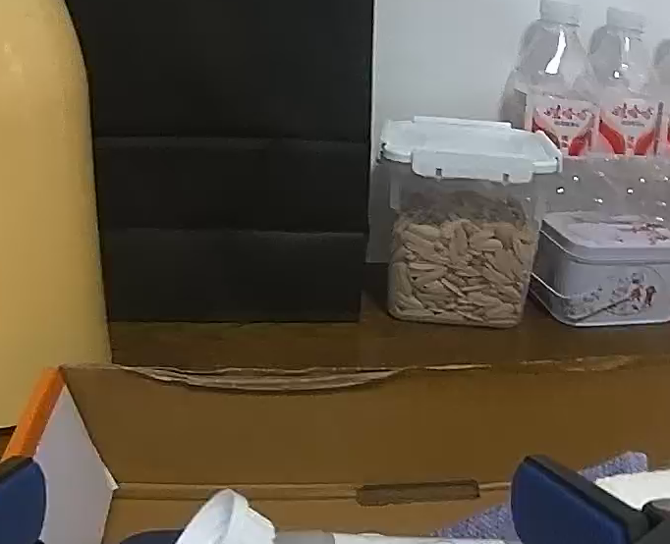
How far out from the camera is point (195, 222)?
477 millimetres

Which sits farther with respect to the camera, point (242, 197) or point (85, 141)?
point (242, 197)

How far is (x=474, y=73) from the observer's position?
22.53 inches

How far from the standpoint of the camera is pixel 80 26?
1.408 feet

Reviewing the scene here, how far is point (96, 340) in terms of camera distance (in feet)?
1.319

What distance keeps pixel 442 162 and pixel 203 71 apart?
16.0cm

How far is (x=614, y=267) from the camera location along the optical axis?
499mm

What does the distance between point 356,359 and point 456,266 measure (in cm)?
9.3

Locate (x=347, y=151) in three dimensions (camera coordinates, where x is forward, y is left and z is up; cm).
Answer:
(46.7, -0.8, 7.7)

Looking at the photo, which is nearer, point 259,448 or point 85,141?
point 259,448

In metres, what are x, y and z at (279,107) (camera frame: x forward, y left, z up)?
(0.454, 0.034, 0.104)

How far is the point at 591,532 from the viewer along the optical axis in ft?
0.344

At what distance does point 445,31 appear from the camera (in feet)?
1.830

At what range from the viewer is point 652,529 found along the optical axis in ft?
0.311

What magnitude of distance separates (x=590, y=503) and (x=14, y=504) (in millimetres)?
97

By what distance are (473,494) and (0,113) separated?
28.5cm

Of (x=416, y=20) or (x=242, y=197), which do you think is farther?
(x=416, y=20)

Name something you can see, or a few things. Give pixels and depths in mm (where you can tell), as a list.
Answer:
- brown wooden table [628,341]
- open cardboard box [383,410]: 315 mm
